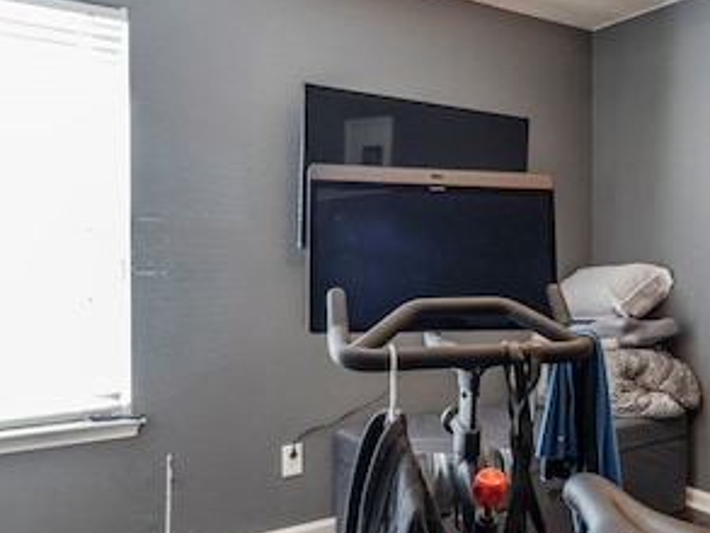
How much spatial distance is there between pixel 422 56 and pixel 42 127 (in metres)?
1.49

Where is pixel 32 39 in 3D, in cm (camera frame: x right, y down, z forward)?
(-99, -72, 253)

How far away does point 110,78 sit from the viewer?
2636mm

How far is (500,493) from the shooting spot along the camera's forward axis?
1050 millimetres

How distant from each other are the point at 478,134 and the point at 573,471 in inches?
84.8

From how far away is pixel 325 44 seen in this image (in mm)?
2947

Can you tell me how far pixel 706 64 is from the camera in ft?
9.75

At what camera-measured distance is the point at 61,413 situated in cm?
257

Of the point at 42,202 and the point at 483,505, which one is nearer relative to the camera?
the point at 483,505

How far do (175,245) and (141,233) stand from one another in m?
0.12

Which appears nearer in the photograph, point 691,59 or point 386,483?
point 386,483

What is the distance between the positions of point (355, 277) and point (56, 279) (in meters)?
1.20

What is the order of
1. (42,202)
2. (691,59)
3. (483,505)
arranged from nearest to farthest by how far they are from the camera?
(483,505), (42,202), (691,59)

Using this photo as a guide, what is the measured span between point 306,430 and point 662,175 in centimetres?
199

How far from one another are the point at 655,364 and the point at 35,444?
235cm

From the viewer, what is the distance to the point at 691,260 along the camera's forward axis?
3042 mm

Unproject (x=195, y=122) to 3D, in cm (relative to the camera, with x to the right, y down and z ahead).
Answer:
(-54, -52, 274)

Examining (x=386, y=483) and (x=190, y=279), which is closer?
(x=386, y=483)

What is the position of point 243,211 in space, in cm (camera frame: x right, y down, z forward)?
(-39, -20, 282)

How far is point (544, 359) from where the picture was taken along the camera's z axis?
1.10 meters

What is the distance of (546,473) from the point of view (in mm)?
1268

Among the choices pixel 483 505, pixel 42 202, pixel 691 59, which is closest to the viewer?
pixel 483 505

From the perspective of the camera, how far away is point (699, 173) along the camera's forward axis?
3.01m
